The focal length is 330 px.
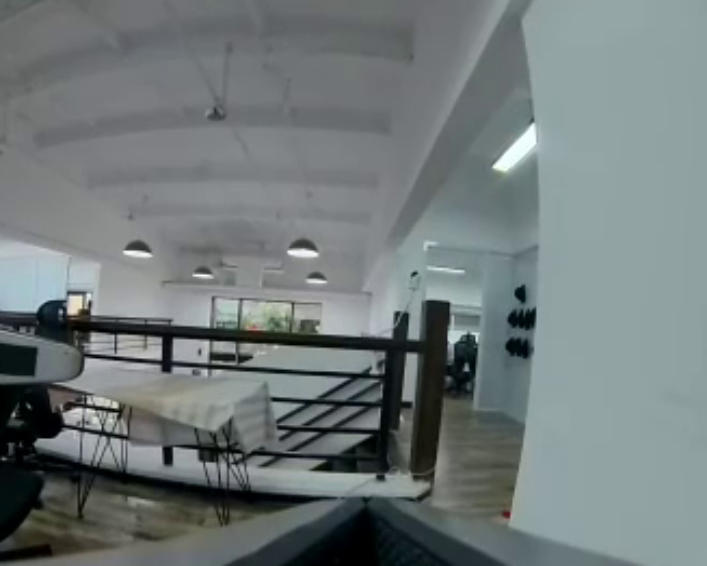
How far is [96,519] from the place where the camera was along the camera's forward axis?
3.972 feet

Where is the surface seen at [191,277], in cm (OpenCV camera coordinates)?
(-295.3, -15.8, 568.5)

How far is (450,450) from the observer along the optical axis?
109.82 inches

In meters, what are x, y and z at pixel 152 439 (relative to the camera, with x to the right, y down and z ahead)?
(-1.313, 0.962, 1.760)

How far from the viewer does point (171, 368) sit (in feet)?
6.360

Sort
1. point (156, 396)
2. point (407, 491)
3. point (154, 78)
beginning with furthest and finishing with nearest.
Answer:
point (154, 78) > point (407, 491) > point (156, 396)

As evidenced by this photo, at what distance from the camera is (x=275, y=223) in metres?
5.753

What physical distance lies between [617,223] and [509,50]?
3.218 feet

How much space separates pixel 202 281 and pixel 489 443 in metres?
5.159

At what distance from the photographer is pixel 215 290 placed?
550.6cm

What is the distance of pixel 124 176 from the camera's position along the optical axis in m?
5.426

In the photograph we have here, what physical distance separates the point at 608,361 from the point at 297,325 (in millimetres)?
5187

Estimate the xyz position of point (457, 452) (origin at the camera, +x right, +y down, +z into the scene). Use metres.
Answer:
(0.990, 1.593, 2.731)

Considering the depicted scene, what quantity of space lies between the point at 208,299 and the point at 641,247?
5954mm

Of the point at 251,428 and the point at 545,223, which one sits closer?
the point at 545,223

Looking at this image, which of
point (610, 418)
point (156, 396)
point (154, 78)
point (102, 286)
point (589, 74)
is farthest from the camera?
point (102, 286)

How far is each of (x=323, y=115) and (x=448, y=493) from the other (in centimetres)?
455.4

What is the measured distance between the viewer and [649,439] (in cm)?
36.0

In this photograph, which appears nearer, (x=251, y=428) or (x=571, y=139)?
(x=571, y=139)

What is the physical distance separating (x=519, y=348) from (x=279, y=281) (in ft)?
13.348

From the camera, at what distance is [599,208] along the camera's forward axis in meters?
0.566

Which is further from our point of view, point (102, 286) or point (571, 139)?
point (102, 286)

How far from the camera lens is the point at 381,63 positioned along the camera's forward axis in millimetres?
3282
